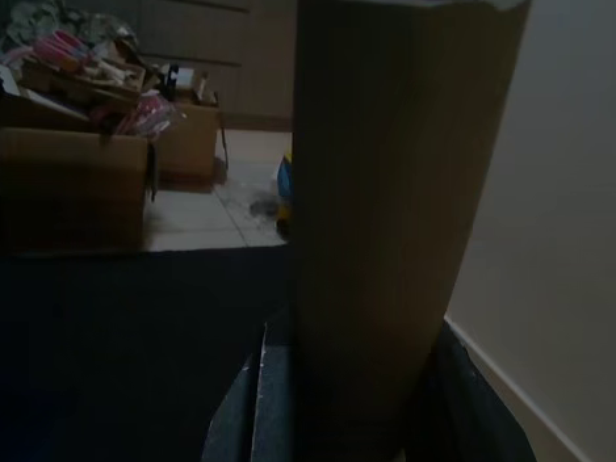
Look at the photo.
Question: camera to the point at <561, 428> distance pls
Answer: about 103.2 cm

Question: Can you tell how far the point at <394, 340> is from the camera?
Answer: about 7.3 cm

Question: From the point at <361, 41>, how far is the point at <45, 93>?
Answer: about 139.5 cm

Question: For this image, determine the depth of the point at <206, 460>.
Answer: about 6.9 cm

Question: Say whether the point at <84, 54> is located less than 80 cm from the camera that shot this. Reply YES or NO.
Answer: NO

Question: Depth to the point at <460, 219>, please.
Answer: about 6.6 cm

